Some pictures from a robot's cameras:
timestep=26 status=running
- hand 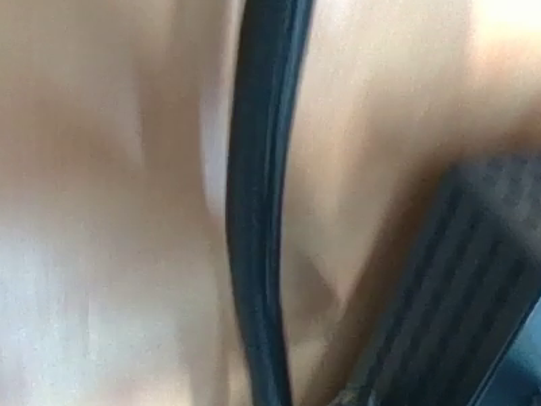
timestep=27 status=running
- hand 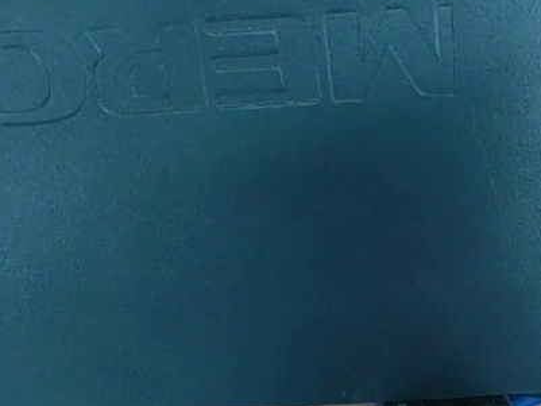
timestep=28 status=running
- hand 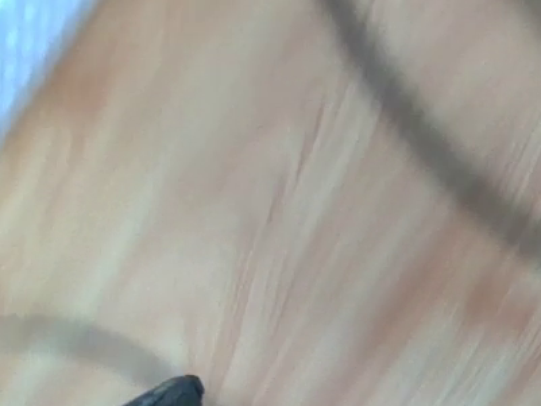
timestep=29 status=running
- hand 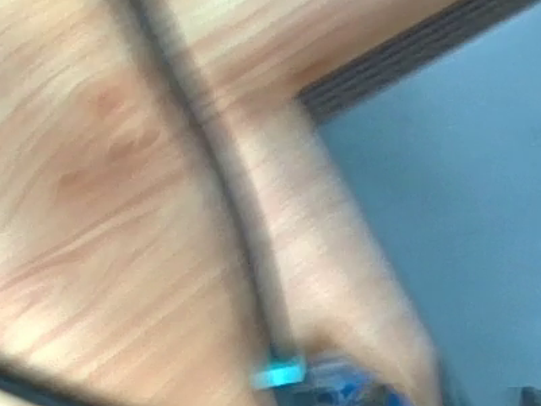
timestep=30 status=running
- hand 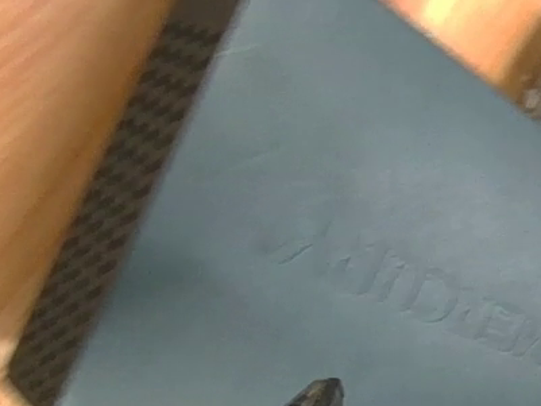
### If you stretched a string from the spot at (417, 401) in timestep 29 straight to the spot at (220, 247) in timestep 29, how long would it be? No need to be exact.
3 inches.

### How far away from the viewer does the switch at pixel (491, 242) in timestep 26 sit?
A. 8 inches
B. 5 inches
B.

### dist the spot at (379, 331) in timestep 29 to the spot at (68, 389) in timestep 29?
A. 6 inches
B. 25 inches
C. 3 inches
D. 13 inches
C.

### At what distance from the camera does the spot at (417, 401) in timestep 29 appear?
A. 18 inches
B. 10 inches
B.

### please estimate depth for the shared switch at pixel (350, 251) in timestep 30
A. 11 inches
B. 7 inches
B.

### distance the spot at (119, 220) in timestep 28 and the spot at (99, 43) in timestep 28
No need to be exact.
3 inches.

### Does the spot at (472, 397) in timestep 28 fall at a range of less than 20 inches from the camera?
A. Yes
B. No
A.

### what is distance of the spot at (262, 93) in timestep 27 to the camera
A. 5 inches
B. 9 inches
A.

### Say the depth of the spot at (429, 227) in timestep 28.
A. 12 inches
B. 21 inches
A.

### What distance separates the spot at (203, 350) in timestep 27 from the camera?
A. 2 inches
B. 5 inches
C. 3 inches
B.

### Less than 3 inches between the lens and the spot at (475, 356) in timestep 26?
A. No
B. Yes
A.

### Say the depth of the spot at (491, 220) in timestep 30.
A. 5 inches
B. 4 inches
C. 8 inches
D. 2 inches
C.

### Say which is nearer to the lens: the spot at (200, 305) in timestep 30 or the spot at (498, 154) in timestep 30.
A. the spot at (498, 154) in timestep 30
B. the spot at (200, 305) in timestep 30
B.

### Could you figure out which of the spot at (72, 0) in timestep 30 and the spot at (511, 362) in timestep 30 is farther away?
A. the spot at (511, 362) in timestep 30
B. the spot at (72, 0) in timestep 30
A.

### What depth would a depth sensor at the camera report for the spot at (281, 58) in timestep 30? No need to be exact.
7 inches.

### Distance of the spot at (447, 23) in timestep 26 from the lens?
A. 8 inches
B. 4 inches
B.

